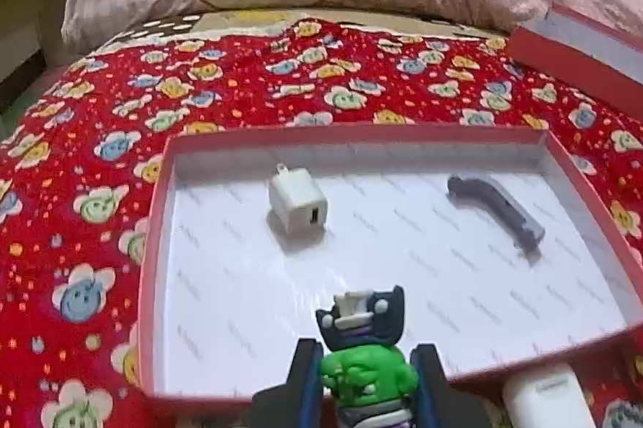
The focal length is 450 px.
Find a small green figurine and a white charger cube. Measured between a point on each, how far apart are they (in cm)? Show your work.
Small green figurine: pixel (365, 381), depth ≈ 10.4 cm
White charger cube: pixel (296, 202), depth ≈ 24.7 cm
Difference in the image plane ≈ 6.6 cm
Depth difference = 24.7 - 10.4 = 14.3 cm
Straight-line distance = √(difference in the image plane² + depth difference²) = √(6.6² + 14.3²) = 15.7 cm
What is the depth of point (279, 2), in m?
0.71
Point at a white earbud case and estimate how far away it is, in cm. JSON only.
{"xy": [548, 410], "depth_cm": 19.1}
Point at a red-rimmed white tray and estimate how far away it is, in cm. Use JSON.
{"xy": [359, 133], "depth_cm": 29.6}
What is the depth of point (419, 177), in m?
0.31
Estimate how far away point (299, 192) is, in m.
0.25
